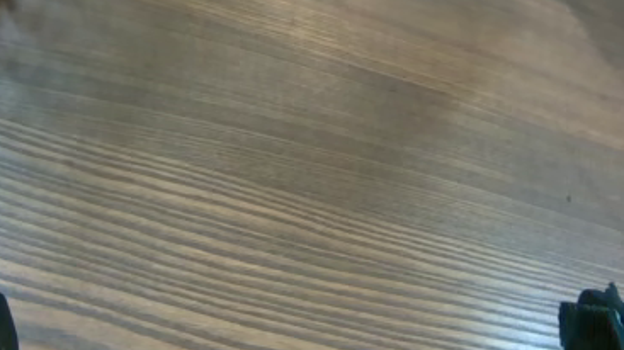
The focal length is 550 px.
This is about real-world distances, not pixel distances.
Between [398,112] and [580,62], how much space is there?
229mm

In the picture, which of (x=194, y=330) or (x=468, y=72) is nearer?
(x=194, y=330)

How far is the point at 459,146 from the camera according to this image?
1.501ft

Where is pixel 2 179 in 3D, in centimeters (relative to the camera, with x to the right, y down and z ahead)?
(-18.6, 0.2, 32.7)

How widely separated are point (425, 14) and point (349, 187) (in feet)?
0.623

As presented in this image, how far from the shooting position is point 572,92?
20.75 inches

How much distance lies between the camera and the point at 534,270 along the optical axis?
1.464 feet

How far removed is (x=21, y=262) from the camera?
1.041ft

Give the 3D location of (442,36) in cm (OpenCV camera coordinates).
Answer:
(11.7, -12.5, 49.0)

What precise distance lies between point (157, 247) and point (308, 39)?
201 mm

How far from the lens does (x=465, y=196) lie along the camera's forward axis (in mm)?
444

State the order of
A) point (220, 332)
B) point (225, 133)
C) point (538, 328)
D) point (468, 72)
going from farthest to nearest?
point (468, 72) → point (538, 328) → point (225, 133) → point (220, 332)

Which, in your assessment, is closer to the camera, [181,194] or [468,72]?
[181,194]

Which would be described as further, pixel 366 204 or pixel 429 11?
pixel 429 11

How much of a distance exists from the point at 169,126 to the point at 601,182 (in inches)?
15.02

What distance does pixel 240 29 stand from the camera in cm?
41.8

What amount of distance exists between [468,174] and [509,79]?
4.49 inches

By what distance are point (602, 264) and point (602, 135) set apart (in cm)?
12.6

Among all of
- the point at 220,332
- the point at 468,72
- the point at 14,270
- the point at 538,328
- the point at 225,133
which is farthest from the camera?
the point at 468,72

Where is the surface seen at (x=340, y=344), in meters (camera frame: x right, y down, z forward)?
(0.018, 0.110, 0.372)

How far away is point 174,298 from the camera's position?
342 mm

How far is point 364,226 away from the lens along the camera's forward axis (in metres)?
0.404

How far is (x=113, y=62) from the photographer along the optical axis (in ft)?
1.223
